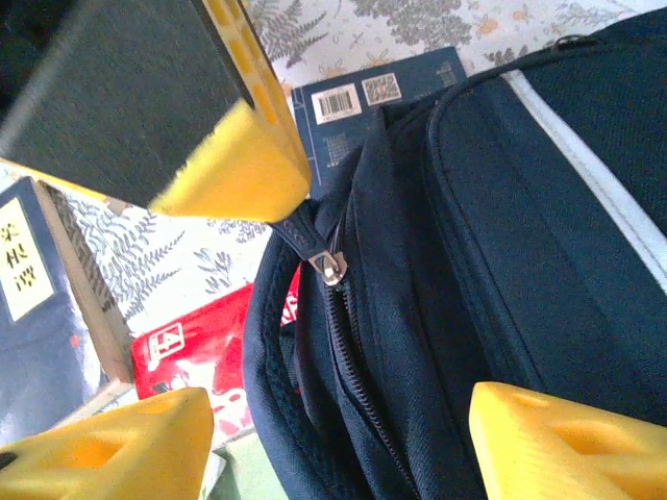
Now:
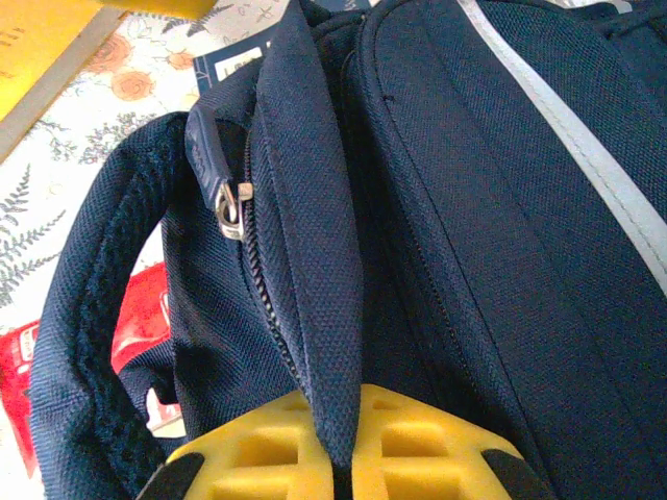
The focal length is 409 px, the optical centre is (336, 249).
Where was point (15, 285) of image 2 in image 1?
[145, 296]
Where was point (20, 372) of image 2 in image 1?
[149, 370]
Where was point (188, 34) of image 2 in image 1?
[286, 66]
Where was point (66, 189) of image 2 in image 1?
hidden
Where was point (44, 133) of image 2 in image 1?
hidden
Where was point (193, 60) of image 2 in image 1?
[291, 91]
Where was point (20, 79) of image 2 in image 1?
hidden
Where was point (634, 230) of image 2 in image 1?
out of view
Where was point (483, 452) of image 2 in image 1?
on the gripper
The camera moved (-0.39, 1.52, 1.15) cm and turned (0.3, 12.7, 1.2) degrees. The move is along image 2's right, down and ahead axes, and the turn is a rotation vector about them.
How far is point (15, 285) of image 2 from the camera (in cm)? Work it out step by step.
Same point in image 1: (145, 296)
Lens distortion: small
With the camera's turn undone = (145, 296) rotated by (-0.3, -12.7, -1.2) degrees = (21, 311)
Disparity in y = 311 - 285 = 26 px
Pixels from centre = 311 - 249 = 62 px
Depth = (focal length * move down - pixels from centre * move ahead) / disparity = (409 * 1.52 - 62 * 1.15) / 26 = (621.68 - 71.3) / 26 = 550.38 / 26 = 21.2 cm
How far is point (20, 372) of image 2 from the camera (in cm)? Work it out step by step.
Same point in image 1: (149, 370)
Lens distortion: small
With the camera's turn undone = (149, 370) rotated by (-0.3, -12.7, -1.2) degrees = (27, 395)
Disparity in y = 395 - 372 = 23 px
Pixels from centre = 395 - 249 = 146 px
Depth = (focal length * move down - pixels from centre * move ahead) / disparity = (409 * 1.52 - 146 * 1.15) / 23 = (621.68 - 167.9) / 23 = 453.78 / 23 = 19.7 cm
